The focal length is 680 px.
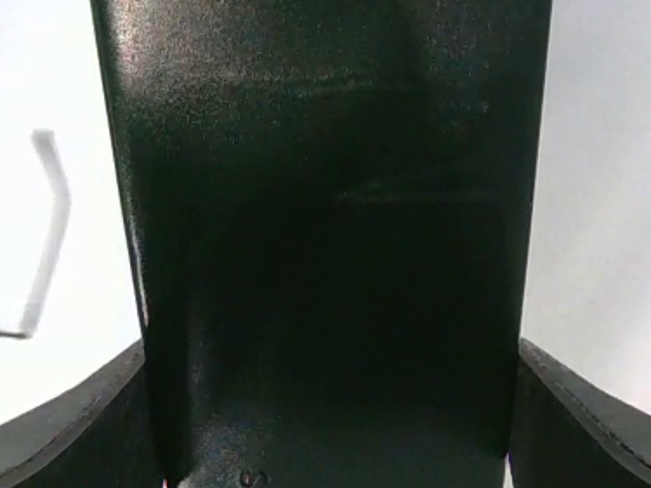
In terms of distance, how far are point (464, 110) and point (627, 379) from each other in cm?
27.3

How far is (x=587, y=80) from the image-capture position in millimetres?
346

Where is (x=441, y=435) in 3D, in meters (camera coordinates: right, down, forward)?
(0.023, 0.038, 0.133)

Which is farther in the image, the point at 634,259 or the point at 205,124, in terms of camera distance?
the point at 634,259

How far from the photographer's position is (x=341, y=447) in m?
0.132

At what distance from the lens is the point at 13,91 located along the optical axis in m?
0.494

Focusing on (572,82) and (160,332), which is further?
(572,82)

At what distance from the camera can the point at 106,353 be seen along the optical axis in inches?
18.09

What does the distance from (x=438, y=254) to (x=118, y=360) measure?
60 millimetres

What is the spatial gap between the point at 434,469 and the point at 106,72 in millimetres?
96

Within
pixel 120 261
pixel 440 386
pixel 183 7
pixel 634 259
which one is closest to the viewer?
pixel 183 7

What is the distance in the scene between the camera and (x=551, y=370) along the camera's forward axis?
0.374 feet

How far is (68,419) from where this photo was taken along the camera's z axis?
9.5cm

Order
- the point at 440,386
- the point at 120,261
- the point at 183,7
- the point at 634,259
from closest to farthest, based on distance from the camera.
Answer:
the point at 183,7
the point at 440,386
the point at 634,259
the point at 120,261

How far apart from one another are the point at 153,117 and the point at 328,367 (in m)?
0.054

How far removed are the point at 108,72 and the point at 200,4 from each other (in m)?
0.018

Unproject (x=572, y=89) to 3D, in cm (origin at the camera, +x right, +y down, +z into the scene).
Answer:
(12.8, -8.0, 34.9)

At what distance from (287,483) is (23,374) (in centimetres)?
41.3

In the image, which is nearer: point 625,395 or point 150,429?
point 150,429

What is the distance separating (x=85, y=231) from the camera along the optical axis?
18.39 inches

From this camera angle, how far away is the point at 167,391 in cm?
11.9

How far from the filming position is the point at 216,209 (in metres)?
0.117

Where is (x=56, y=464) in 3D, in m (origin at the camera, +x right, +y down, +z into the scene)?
(-0.032, 0.026, 0.080)
